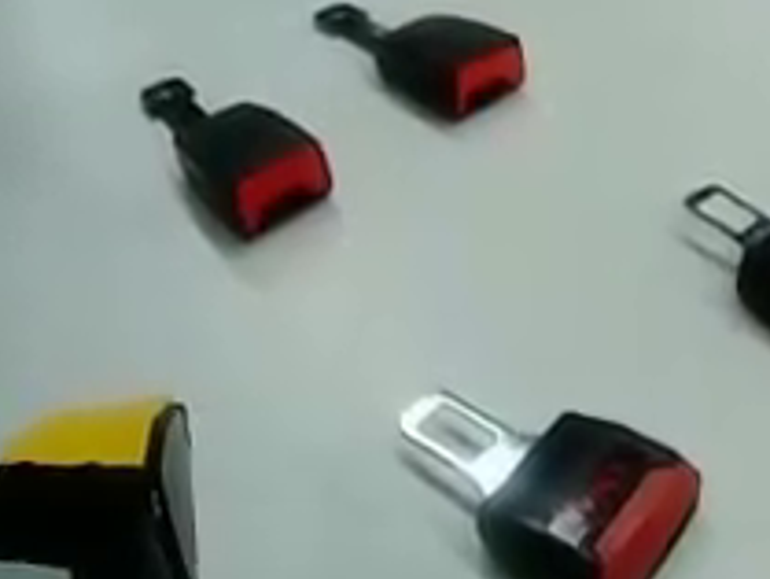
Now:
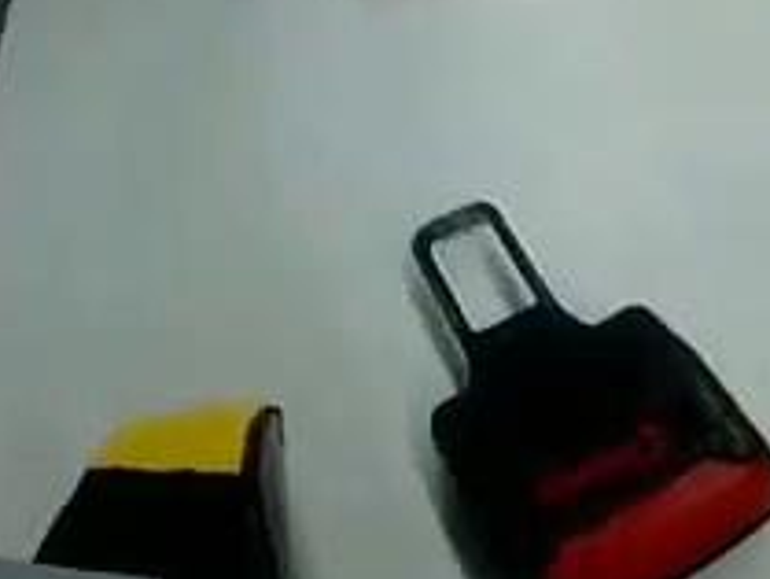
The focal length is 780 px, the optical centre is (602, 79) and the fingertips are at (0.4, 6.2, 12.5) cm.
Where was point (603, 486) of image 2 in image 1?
[600, 506]
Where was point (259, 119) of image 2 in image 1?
[221, 380]
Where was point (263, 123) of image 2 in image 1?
[226, 382]
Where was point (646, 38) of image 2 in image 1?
[475, 261]
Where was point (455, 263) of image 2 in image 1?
[430, 431]
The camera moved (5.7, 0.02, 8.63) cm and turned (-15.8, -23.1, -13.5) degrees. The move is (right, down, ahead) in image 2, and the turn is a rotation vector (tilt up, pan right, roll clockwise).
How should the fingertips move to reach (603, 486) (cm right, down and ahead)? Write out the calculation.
Same point in image 1: (600, 506)
Lens distortion: too large to triangulate
Estimated depth ≈ 11.3 cm
Right of the camera ≈ 0.0 cm
Down from the camera ≈ 6.5 cm
Offset = (right, down, depth) − fingertips = (0.0, 6.5, 11.3) − (0.4, 6.2, 12.5) = (-0.4, 0.3, -1.2) cm
Between the fingers? yes
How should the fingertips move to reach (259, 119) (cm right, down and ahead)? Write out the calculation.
Same point in image 1: (221, 380)
Lens distortion: too large to triangulate
Estimated depth ≈ 20.7 cm
Right of the camera ≈ -9.8 cm
Down from the camera ≈ 1.2 cm
Offset = (right, down, depth) − fingertips = (-9.8, 1.2, 20.7) − (0.4, 6.2, 12.5) = (-10.2, -5.0, 8.2) cm
Between the fingers? no
